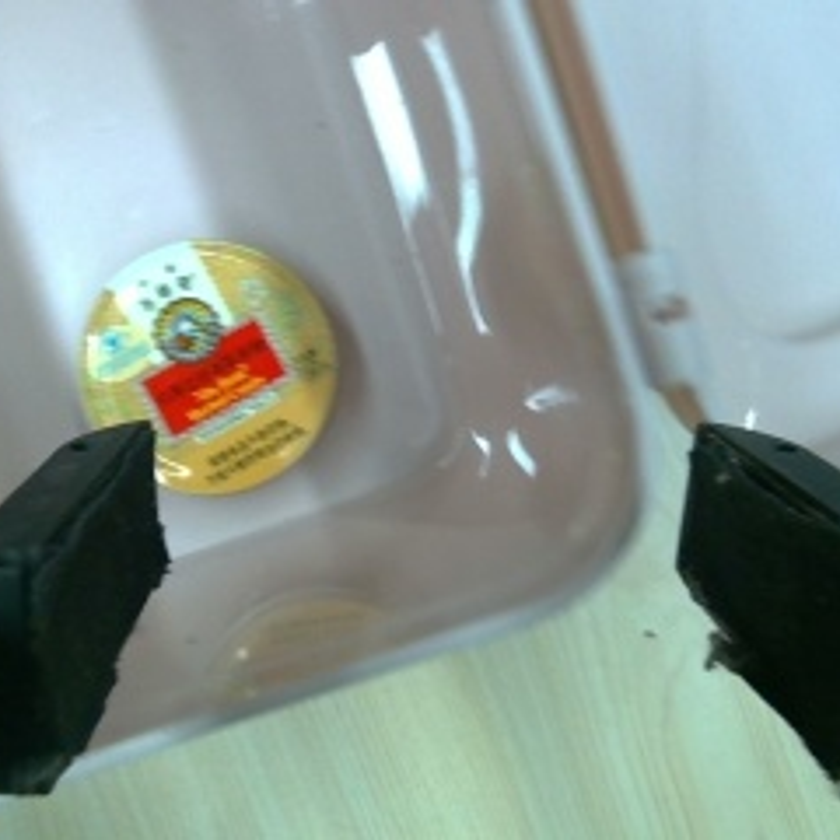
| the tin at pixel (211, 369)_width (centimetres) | 7 |
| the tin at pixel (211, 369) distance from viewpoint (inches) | 8 |
